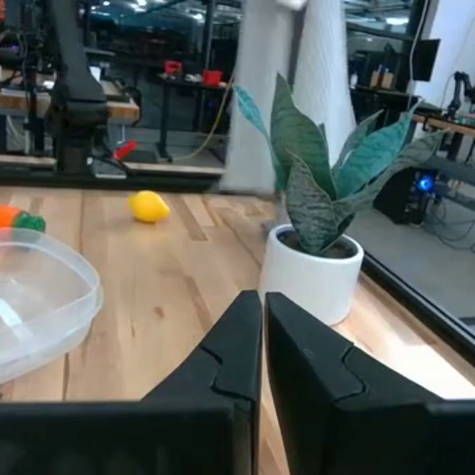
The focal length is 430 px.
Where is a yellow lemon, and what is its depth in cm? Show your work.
Location: (149, 209)
Edges: (141, 191), (156, 221)
Size in the image = √((156 − 141)² + (221 − 191)²) = 34 px
Actual size ≈ 4.8 cm
Depth = focal length × actual size / size in the image = 430 × 4.8 / 34 = 60.7 cm
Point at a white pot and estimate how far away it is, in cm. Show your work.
Location: (314, 279)
Edges: (262, 264), (355, 283)
Size in the image = √((355 − 262)² + (283 − 264)²) = 95 px
Actual size ≈ 9.6 cm
Depth = focal length × actual size / size in the image = 430 × 9.6 / 95 = 43.5 cm
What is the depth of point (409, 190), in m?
3.244
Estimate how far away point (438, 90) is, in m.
3.933
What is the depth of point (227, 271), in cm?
51.4
